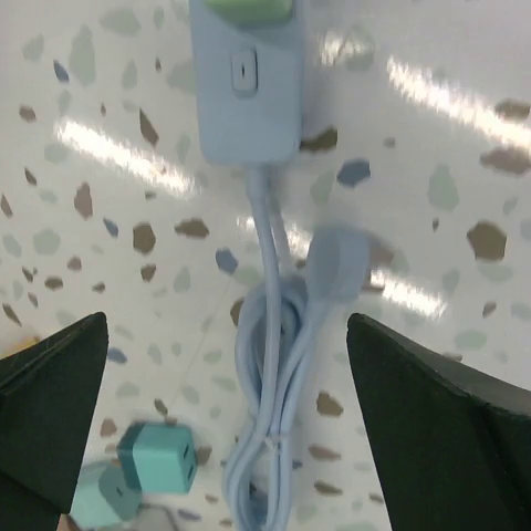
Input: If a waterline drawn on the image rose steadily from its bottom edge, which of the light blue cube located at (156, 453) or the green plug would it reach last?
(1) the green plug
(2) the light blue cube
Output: 1
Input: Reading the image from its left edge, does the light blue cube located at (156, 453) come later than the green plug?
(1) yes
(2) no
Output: 2
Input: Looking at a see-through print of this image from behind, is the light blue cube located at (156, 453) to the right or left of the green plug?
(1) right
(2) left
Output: 1
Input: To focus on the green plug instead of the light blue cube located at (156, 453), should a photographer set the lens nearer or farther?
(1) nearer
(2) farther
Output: 1
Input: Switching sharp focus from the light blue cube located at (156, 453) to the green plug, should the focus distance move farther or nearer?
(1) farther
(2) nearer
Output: 2
